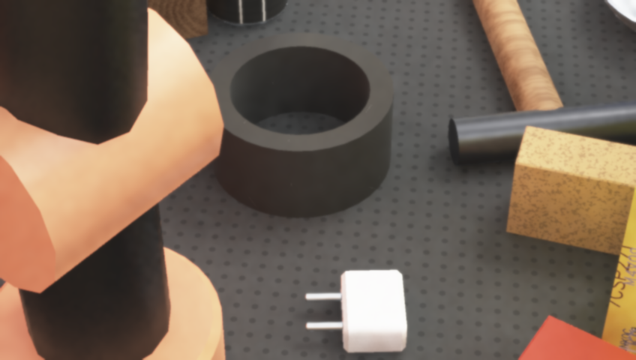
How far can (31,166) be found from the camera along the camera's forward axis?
471 millimetres

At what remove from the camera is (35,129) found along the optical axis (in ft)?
1.56

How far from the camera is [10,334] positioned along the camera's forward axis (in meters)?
0.59

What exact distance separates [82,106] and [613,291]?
259 mm

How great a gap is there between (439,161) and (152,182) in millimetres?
258

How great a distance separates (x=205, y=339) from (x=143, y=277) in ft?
0.18

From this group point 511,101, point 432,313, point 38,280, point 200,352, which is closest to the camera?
point 38,280

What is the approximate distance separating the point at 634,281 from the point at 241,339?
190 millimetres

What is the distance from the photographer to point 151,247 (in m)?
0.55

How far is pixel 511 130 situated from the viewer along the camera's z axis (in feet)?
2.35

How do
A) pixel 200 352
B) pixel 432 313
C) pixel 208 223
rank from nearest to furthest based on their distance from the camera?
pixel 200 352 < pixel 432 313 < pixel 208 223

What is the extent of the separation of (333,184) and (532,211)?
104mm

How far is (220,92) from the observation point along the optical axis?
0.70 m

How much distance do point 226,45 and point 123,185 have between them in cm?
32.6

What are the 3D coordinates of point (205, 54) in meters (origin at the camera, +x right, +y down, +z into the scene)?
(-0.069, -0.077, 0.806)

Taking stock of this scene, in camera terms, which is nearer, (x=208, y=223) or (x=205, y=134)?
(x=205, y=134)

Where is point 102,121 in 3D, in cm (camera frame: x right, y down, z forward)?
(-7.9, -2.2, 48.1)

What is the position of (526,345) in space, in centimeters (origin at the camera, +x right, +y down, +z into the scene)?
(10.2, 8.0, 63.5)

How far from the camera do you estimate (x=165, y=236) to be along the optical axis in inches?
27.18

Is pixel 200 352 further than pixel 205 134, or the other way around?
pixel 200 352

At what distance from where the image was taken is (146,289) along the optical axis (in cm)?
56.1

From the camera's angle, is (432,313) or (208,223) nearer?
(432,313)

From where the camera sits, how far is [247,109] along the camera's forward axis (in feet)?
2.44
